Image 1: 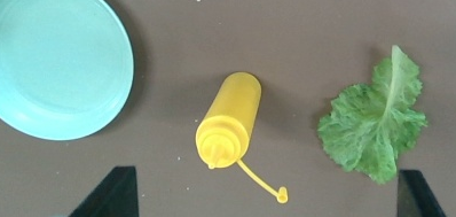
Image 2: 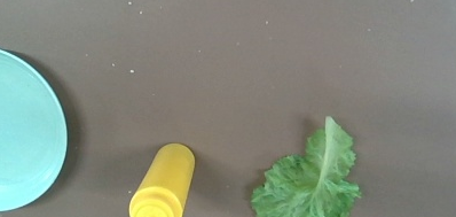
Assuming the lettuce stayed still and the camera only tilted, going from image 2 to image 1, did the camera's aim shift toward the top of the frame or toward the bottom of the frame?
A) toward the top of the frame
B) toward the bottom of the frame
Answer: B)
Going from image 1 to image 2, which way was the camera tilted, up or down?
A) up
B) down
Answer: A)
